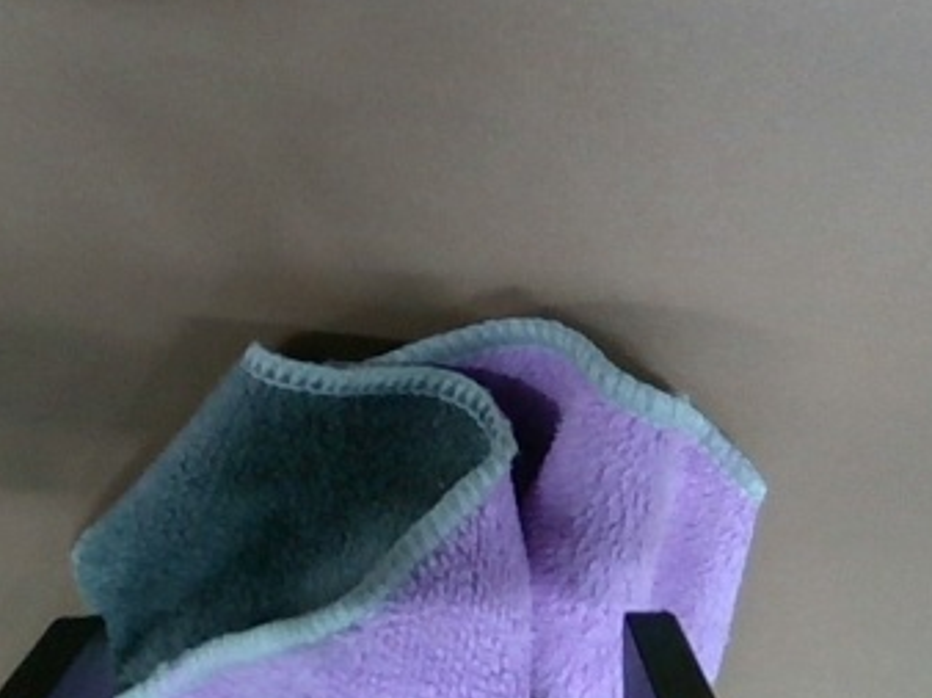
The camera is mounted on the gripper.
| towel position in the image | x=434, y=693 |
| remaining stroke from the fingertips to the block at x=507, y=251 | Not found. |
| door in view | N. |
